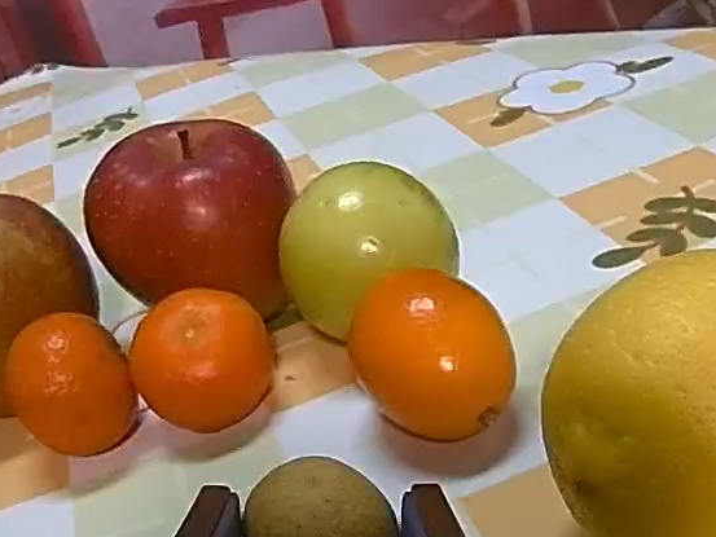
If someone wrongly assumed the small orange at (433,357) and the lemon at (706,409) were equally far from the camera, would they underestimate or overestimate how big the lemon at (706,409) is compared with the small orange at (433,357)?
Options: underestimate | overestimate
overestimate
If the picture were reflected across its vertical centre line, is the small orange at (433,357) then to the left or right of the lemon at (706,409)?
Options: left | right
right
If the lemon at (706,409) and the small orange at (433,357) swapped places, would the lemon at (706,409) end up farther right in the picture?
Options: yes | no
no
